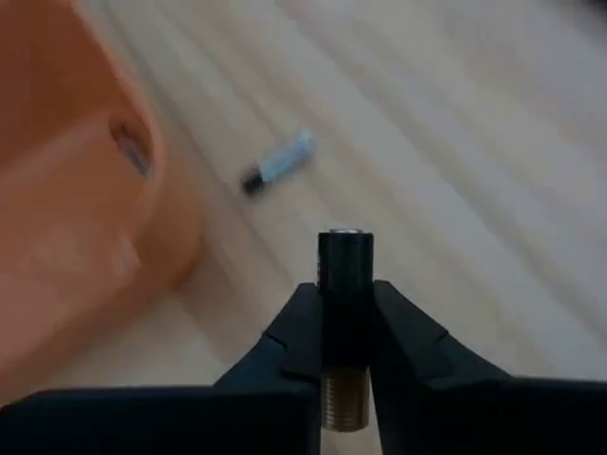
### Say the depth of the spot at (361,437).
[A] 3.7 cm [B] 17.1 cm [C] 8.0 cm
[B] 17.1 cm

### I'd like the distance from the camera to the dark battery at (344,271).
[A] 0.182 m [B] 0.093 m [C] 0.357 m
[B] 0.093 m

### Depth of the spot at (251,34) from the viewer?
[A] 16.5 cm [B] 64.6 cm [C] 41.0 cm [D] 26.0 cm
[D] 26.0 cm

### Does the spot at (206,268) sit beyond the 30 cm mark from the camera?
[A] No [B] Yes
[A] No

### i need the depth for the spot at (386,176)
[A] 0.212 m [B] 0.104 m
[A] 0.212 m

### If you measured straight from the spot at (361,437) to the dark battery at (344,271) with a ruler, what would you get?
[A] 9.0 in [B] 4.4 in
[B] 4.4 in

